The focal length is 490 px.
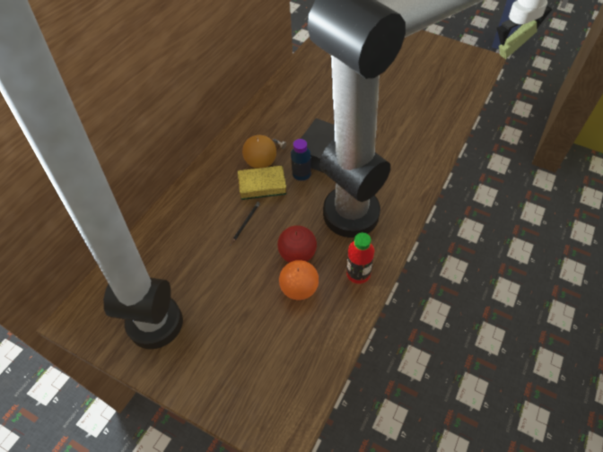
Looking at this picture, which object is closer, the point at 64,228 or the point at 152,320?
the point at 152,320

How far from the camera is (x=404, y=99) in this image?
4.263 feet

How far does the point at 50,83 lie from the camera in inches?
20.65

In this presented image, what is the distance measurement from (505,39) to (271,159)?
1.961 feet

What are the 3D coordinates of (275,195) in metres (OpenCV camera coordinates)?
(-0.060, -0.069, 1.120)

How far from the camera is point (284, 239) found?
3.186 ft

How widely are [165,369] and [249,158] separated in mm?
487

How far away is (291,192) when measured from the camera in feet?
3.70

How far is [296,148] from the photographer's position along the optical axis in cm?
107.0

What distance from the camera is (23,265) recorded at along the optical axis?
44.25 inches

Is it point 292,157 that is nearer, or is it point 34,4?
point 34,4

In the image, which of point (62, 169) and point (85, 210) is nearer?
point (62, 169)

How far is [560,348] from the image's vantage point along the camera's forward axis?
1.83 m

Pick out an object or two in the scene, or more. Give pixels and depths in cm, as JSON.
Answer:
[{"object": "block", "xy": [518, 39], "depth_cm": 108.6}, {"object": "sponge", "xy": [261, 182], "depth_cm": 111.0}, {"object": "bottle", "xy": [360, 259], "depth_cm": 91.1}]

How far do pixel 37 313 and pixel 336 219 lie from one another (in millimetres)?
765

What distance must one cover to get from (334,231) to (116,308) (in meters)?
0.45

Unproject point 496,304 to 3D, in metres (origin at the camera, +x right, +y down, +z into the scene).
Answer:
(0.804, 0.323, 1.949)

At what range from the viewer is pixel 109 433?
5.697ft
